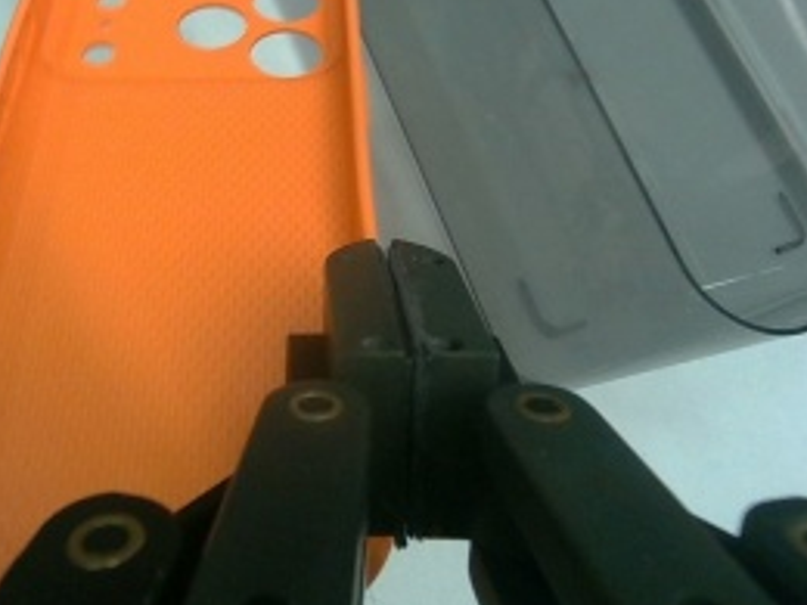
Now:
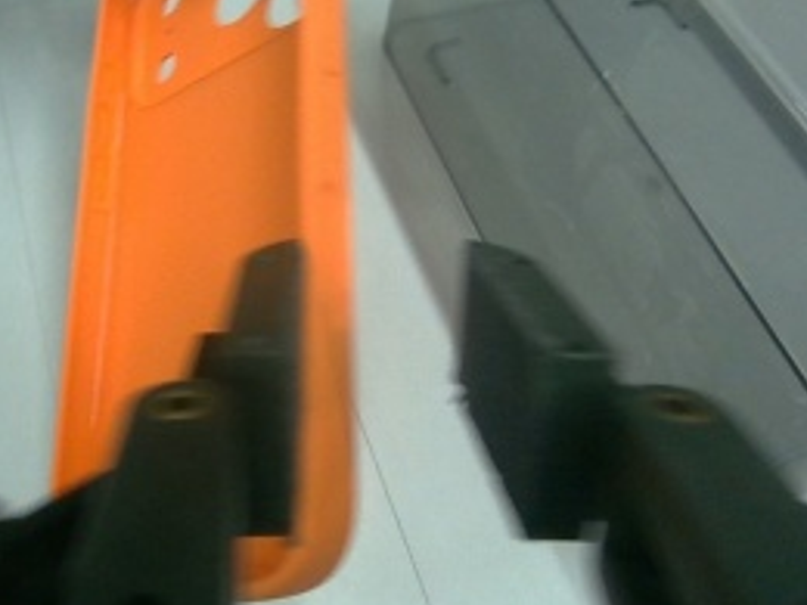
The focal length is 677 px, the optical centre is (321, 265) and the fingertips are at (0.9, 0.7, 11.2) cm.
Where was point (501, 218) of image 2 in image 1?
[429, 119]
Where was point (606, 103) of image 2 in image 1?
[537, 7]
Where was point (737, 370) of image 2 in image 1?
[642, 274]
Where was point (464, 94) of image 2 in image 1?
out of view
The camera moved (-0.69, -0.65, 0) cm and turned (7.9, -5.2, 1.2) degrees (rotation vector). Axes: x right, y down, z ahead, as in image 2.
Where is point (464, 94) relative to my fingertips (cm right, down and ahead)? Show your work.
Match in image 1: out of view, so can't triangulate
Depth by eye: about 23.8 cm
Right of the camera = (x - centre x) * depth / focal length = (464 - 321) * 23.8 / 677 = 5.0 cm
Down from the camera = (y - centre y) * depth / focal length = (94 - 265) * 23.8 / 677 = -6.0 cm
From the fingertips = (right, down, depth) - fingertips = (5.0, -6.0, 23.8) - (0.9, 0.7, 11.2) = (4.1, -6.7, 12.6) cm
Would closing now pinch that exact spot? no
